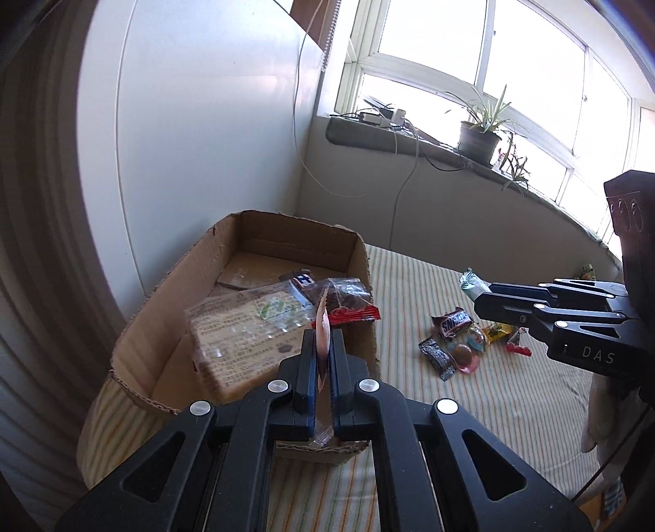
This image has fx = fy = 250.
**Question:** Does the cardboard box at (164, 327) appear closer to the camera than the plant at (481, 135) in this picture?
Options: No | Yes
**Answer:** Yes

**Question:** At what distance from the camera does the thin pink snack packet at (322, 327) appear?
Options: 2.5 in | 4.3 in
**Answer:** 4.3 in

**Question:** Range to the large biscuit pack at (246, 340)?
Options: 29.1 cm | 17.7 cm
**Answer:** 17.7 cm

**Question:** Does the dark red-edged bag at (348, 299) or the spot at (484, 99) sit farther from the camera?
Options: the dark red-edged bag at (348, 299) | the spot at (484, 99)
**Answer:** the spot at (484, 99)

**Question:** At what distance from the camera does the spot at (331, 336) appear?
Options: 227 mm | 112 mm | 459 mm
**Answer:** 112 mm

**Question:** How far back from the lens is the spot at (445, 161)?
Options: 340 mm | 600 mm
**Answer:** 600 mm

